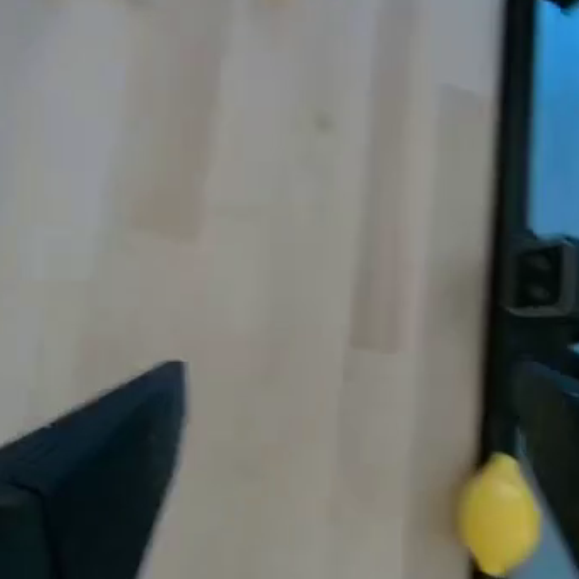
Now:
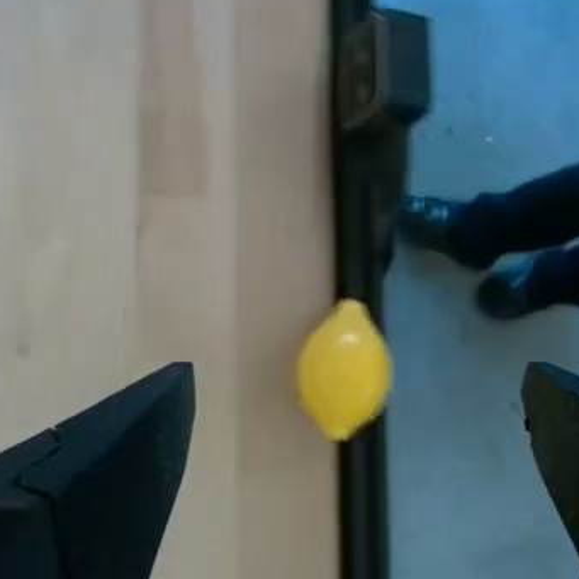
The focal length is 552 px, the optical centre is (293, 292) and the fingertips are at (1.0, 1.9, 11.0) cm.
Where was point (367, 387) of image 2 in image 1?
[521, 534]
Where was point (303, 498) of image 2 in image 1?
out of view
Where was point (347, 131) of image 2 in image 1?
[512, 315]
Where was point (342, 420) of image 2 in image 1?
[498, 559]
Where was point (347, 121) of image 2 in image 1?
[512, 308]
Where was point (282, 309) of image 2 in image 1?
[442, 453]
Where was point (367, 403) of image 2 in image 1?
[521, 548]
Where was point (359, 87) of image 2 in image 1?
[532, 286]
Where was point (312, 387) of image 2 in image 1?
[473, 526]
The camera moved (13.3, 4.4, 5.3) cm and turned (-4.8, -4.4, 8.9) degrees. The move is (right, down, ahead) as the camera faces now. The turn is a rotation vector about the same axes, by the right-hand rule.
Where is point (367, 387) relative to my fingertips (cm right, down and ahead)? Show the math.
Same point in image 1: (521, 534)
Lens distortion: small
Without the rotation = (521, 534) rotated by (4.8, 4.4, -8.9) degrees = (596, 448)
Disparity in x = 596 - 367 = 229 px
Pixels from centre = 596 - 293 = 303 px
Depth = (focal length * move right - pixels from centre * move ahead) / disparity = (552 * 13.3 - 303 * 5.3) / 229 = (7341.6 - 1605.9) / 229 = 5735.7 / 229 = 25.0 cm
Right of the camera = (x - centre x) * depth / focal length = (367 - 293) * 25.0 / 552 = 3.4 cm
Down from the camera = (y - centre y) * depth / focal length = (387 - 292) * 25.0 / 552 = 4.3 cm
From the fingertips = (right, down, depth) - fingertips = (3.4, 4.3, 25.0) - (1.0, 1.9, 11.0) = (2.4, 2.4, 14.0) cm
Between the fingers? no
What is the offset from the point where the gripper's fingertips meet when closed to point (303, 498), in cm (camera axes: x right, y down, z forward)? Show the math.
Same point in image 1: out of view, so can't triangulate
Depth by eye ~ 27.0 cm
Right of the camera = (x - centre x) * depth / focal length = (303 - 293) * 27.0 / 552 = 0.5 cm
Down from the camera = (y - centre y) * depth / focal length = (498 - 292) * 27.0 / 552 = 10.1 cm
From the fingertips = (right, down, depth) - fingertips = (0.5, 10.1, 27.0) - (1.0, 1.9, 11.0) = (-0.5, 8.2, 16.0) cm
Between the fingers? no
